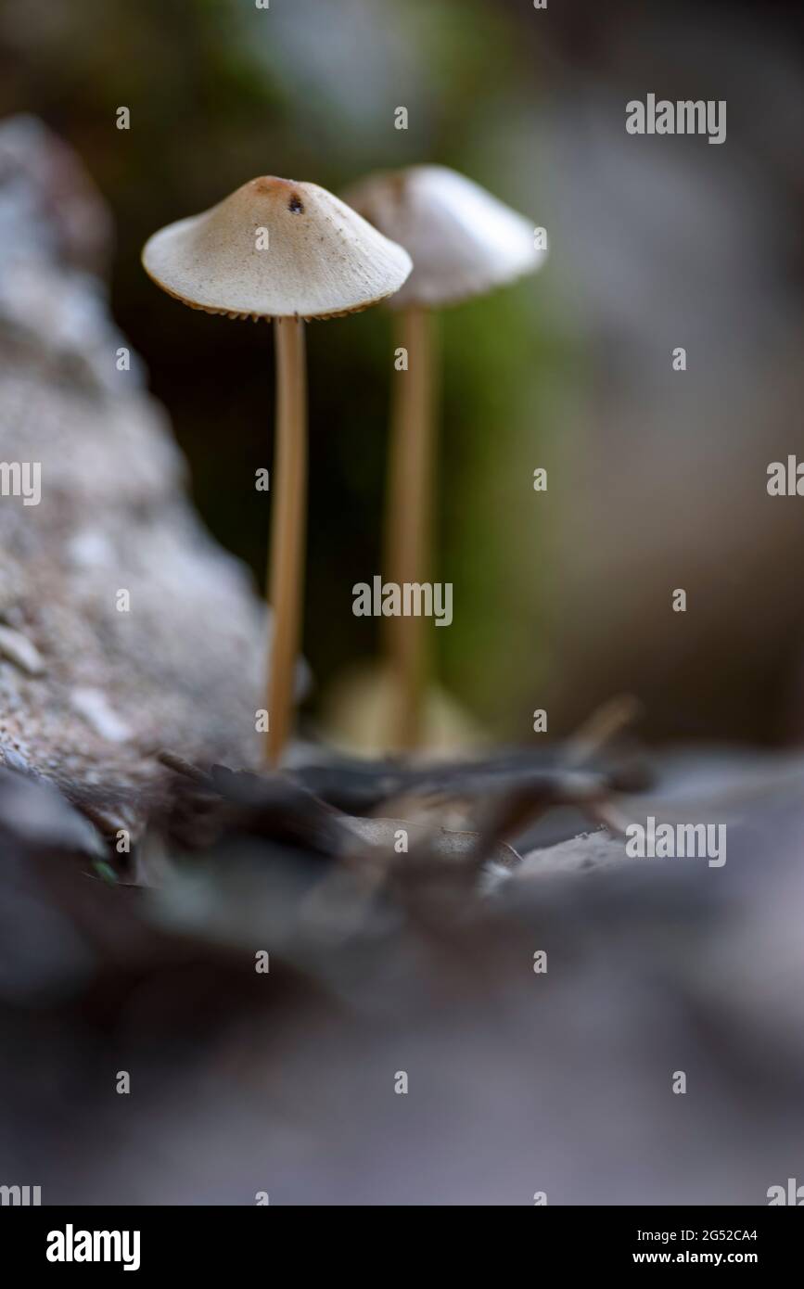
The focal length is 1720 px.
The longest side of the small mushroom located at (439, 278) is approximately seven centimetres.
When the mushroom cap located at (288, 261) and the small mushroom located at (439, 278) are compared by camera distance, the farther is the small mushroom.
The distance from the camera to the mushroom stem located at (285, 529) comes out to eighteen centimetres.
